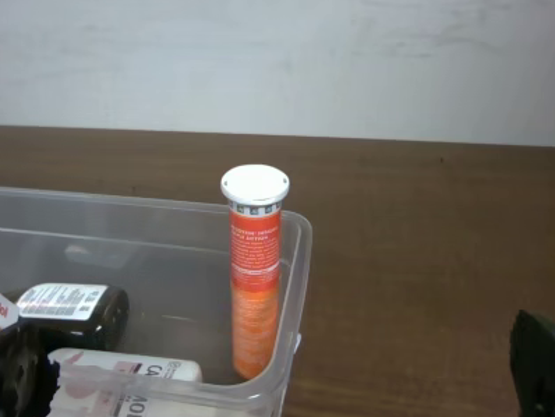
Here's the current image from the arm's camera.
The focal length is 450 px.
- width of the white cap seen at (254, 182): 3.4 cm
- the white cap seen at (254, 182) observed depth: 23.0 cm
